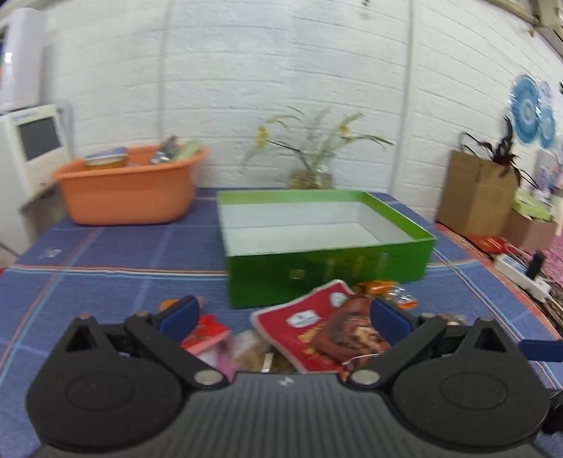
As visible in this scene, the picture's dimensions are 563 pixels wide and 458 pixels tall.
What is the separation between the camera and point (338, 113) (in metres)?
0.652

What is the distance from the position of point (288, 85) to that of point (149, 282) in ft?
1.816

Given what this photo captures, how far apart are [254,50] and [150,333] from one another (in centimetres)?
67.5

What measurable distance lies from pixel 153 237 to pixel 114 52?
53.3cm

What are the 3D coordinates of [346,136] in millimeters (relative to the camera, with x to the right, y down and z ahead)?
(145, -206, 563)

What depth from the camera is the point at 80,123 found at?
54.8 cm

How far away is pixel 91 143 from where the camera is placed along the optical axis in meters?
0.580

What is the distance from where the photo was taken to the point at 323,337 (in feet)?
0.635

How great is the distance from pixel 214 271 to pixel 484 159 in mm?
778

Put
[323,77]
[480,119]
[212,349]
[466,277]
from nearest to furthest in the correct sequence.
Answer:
1. [212,349]
2. [466,277]
3. [323,77]
4. [480,119]

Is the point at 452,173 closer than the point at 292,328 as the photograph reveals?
No

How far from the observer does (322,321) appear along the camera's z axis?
0.216m

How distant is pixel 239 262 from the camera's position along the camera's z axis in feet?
0.853

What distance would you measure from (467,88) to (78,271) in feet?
3.642

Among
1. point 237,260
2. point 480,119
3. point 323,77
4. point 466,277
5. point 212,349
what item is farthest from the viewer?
point 480,119

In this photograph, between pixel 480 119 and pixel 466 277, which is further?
pixel 480 119

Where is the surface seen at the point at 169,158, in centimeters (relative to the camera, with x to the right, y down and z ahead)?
(-20.0, -12.7, 43.9)

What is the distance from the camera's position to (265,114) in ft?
2.074

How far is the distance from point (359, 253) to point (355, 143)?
49.0 cm

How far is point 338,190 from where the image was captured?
0.490 m

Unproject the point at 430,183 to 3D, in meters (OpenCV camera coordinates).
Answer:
(0.486, -0.151, 0.774)

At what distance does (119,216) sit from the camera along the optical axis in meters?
0.432

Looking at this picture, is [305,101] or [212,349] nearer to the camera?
[212,349]
